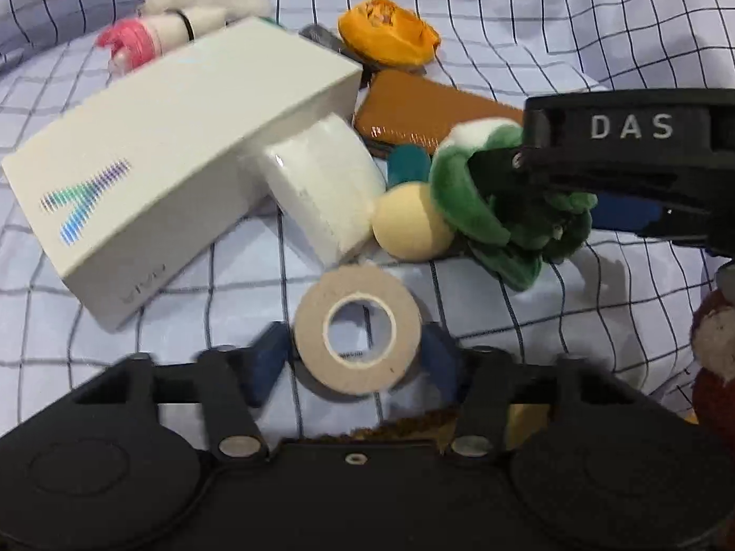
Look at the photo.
Input: Tell me how wide the tape roll seen at (343, 286) is. A rough figure will do.
Output: 4cm
Input: What's the depth to the tape roll seen at (343, 286)? A rough figure will do.
Output: 14cm
